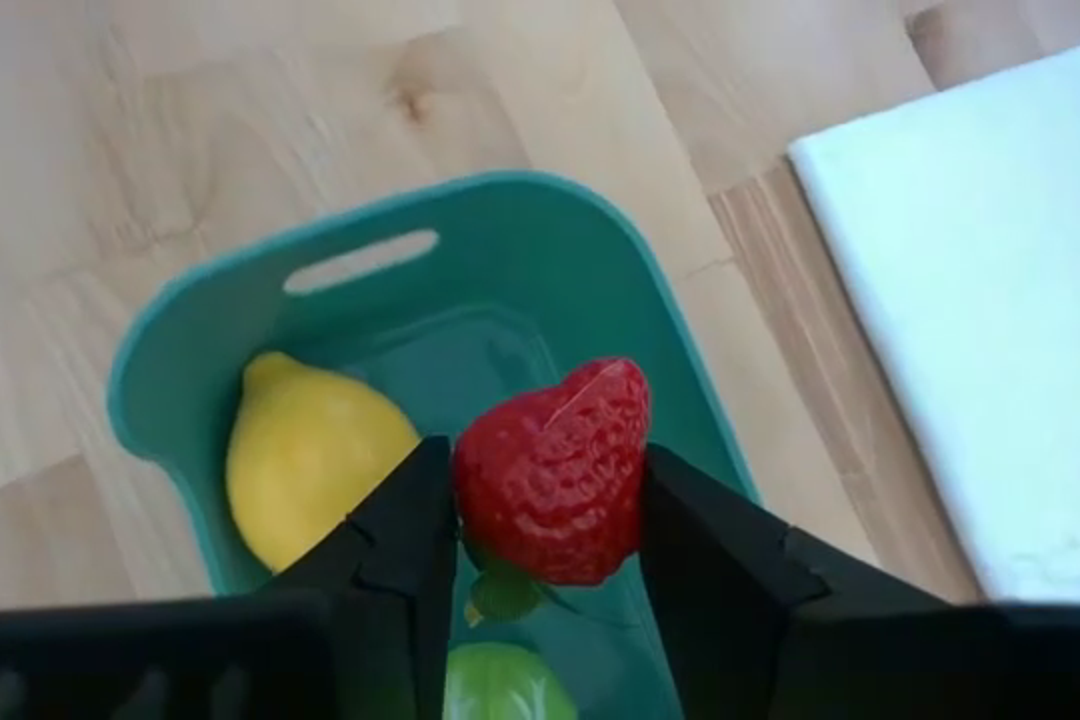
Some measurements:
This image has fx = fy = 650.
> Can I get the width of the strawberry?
about 1 inch
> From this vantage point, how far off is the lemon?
about 5 inches
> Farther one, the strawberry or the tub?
the tub
